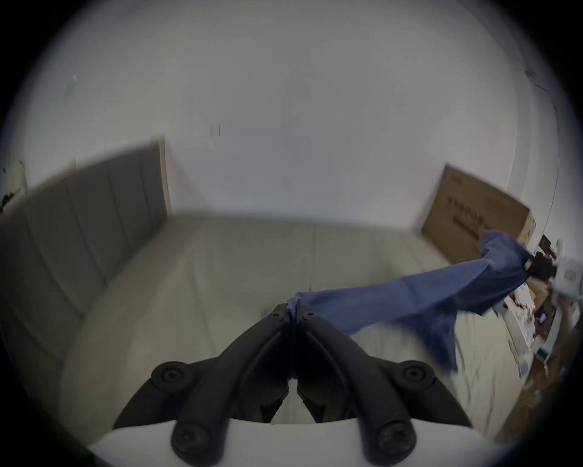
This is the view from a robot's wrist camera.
(1) I want to know how far the point at (441,228) is from the point at (164,264). Report lengths in cm. Round it. Don't use digits.
Solution: one hundred thirty-three centimetres
(2) which is deeper the point at (235,108) or the point at (441,228)
Solution: the point at (441,228)
(3) How far away does the point at (357,146) sit from the point where this was shot? Report lengths in cm. Round it. Don't use digits.
Solution: sixty-seven centimetres
(4) When you look at this picture and think about how far things are from the camera, which would you say is nearer, the point at (164,264) or the point at (443,237)?
Solution: the point at (164,264)
(5) Is the point at (334,227) nearer the camera than the point at (239,293), or is it the reverse?
Solution: the point at (239,293)
(6) How far is the point at (443,237) away from the point at (357,146)? Report lengths in cm. Round it. Don't use digits.
Solution: seventy-three centimetres
(7) Determine the distance from the point at (239,293) to the point at (235,108). Report lengths in cm. Round it. Don't use digits.
Solution: sixty-eight centimetres
